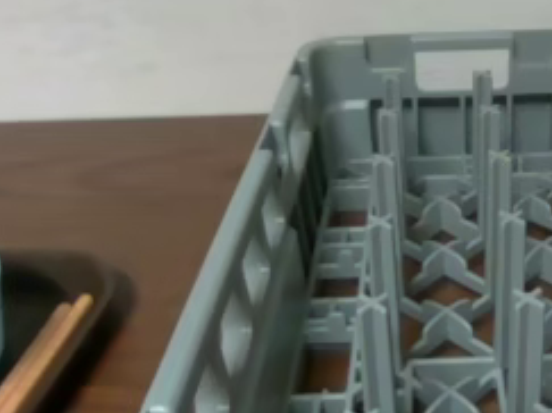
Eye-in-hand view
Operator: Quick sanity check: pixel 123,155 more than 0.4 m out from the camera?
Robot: yes
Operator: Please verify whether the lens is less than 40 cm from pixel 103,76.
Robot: no
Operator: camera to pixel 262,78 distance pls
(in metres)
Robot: 0.613 m
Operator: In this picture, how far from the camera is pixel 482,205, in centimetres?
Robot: 41.5 cm
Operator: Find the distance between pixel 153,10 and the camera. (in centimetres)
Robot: 60.3 cm
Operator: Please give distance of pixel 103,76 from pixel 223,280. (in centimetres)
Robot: 41.4 cm
